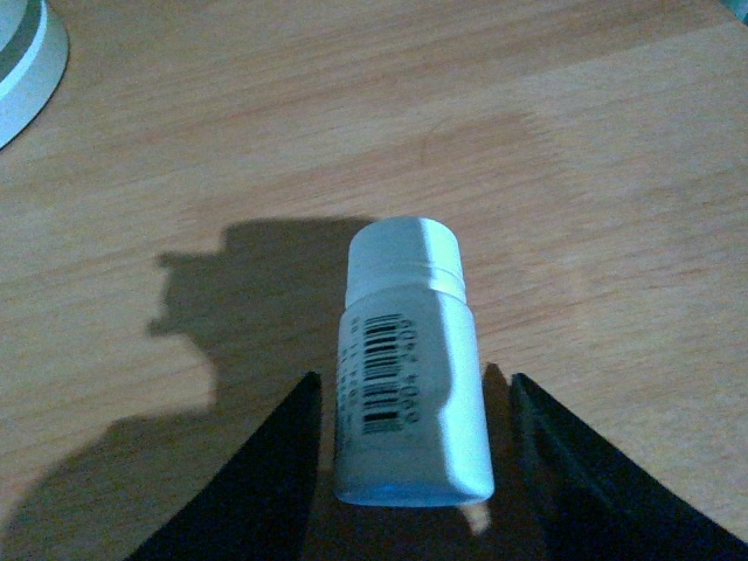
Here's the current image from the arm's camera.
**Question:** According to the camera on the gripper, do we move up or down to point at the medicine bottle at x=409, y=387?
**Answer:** Go up.

